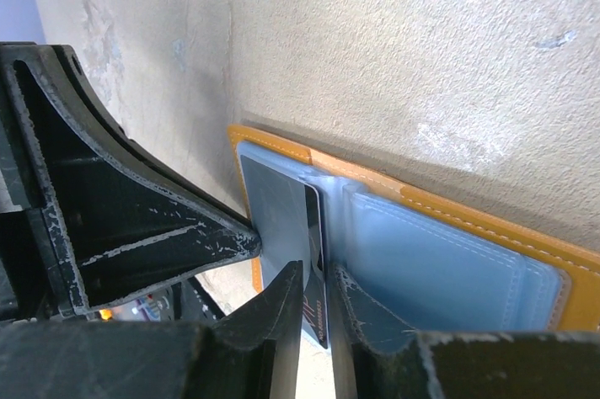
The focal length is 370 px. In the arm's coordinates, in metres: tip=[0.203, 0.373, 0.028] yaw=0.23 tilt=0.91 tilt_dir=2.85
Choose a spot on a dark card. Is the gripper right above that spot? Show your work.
Dark card: at (316, 252)
Spot straight below the gripper: (318, 269)
Offset right in the picture: about -0.001 m
Offset up in the picture: about 0.007 m
Picture right, in the arm's axes = (cos(yaw), sin(yaw)) = (cos(0.23), sin(0.23)) = (0.974, 0.228)
Picture up, in the arm's axes = (-sin(yaw), cos(yaw)) = (-0.228, 0.974)
Move = offset right * picture right + offset up * picture up = -0.001 * (0.974, 0.228) + 0.007 * (-0.228, 0.974) = (-0.003, 0.007) m
Goal = tip + move = (0.203, 0.373) + (-0.003, 0.007) = (0.200, 0.380) m
Length of the move = sqrt((-0.003)^2 + 0.007^2) = 0.008 m
Lined up (within 0.02 m)? 0.008 < 0.02, so yes
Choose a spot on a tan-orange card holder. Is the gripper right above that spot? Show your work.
Tan-orange card holder: at (596, 296)
Spot straight below the gripper: (318, 269)
Offset right in the picture: about 0.087 m
Offset up in the picture: about 0.032 m (measured parallel to the ground, though from here the point appears below the landing spot)
Picture right, in the arm's axes = (cos(yaw), sin(yaw)) = (cos(0.23), sin(0.23)) = (0.974, 0.228)
Picture up, in the arm's axes = (-sin(yaw), cos(yaw)) = (-0.228, 0.974)
Move = offset right * picture right + offset up * picture up = 0.087 * (0.974, 0.228) + 0.032 * (-0.228, 0.974) = (0.077, 0.051) m
Goal = tip + move = (0.203, 0.373) + (0.077, 0.051) = (0.280, 0.424) m
Length of the move = sqrt(0.077^2 + 0.051^2) = 0.092 m
Lined up (within 0.02 m)? 0.092 >= 0.02, so no
